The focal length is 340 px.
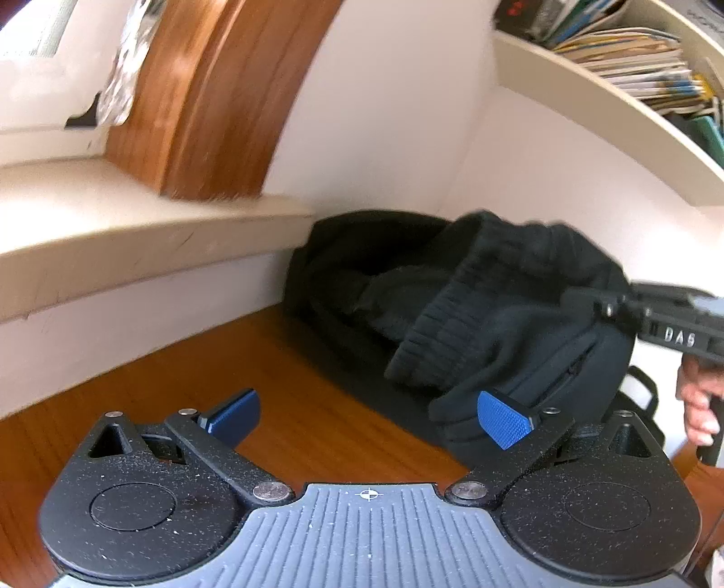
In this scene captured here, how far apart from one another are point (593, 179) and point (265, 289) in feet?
2.27

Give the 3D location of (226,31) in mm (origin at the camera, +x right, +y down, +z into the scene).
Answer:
(-77, -145, 122)

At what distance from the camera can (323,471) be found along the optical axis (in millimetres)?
200

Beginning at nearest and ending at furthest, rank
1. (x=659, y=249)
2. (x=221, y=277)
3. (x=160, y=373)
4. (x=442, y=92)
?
(x=160, y=373)
(x=221, y=277)
(x=442, y=92)
(x=659, y=249)

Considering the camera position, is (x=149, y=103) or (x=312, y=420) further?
(x=312, y=420)

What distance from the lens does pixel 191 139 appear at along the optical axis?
149 mm

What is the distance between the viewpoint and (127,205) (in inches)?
5.15

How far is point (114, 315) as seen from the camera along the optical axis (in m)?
0.17

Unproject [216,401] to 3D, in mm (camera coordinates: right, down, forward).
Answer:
(-108, 63, 209)

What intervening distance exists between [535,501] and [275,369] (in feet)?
0.78

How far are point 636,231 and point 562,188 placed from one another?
20.2 centimetres

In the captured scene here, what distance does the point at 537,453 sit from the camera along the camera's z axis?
70mm

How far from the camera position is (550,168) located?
24.59 inches

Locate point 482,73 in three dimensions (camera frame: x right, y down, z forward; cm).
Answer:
(19.1, -41.8, 47.9)

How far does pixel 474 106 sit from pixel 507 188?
8.03 inches

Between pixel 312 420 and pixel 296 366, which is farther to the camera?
pixel 296 366

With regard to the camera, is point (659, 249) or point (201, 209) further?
point (659, 249)

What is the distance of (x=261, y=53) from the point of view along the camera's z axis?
0.14 metres

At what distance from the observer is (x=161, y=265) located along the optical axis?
14.8 centimetres

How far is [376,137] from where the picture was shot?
1.076ft

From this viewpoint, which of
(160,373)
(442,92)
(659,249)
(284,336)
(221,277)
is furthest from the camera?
(659,249)

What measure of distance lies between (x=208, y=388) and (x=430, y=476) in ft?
0.56

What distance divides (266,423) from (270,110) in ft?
0.67
